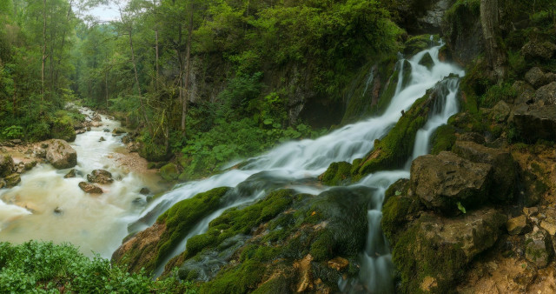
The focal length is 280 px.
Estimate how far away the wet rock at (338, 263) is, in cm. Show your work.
Opposite edges: (328, 260), (347, 266)
True span ~ 25.9 cm
Span in pixels = sqrt((347 - 328)**2 + (266 - 260)**2) = 20 px
Distance = focal length * true span / span in pixels = 280 * 25.9 / 20 = 362.6 cm
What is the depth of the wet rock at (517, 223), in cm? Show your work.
Opposite edges: (506, 224), (527, 224)
True span ~ 25.7 cm
Span in pixels = 527 - 506 = 21 px
Distance = focal length * true span / span in pixels = 280 * 25.7 / 21 = 342.7 cm
